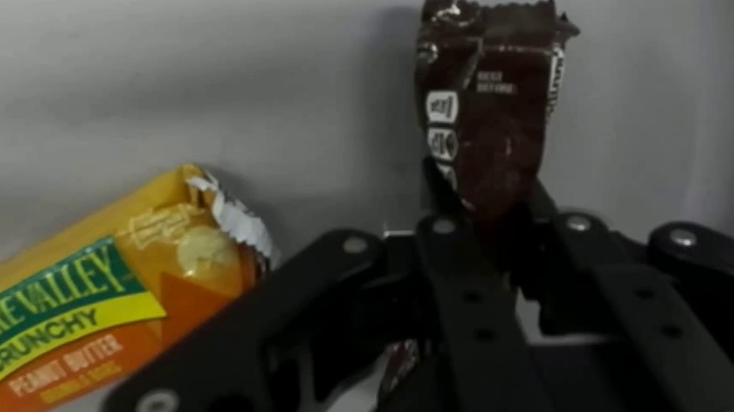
Moving the dark brown wrapped bar over to the yellow Nature Valley packet requires a horizontal shift in the frame to the left.
The photo shows the grey plate at 65,3, relative to the dark brown wrapped bar, on the left.
In image terms, the vertical direction the yellow Nature Valley packet must move to reach the dark brown wrapped bar is up.
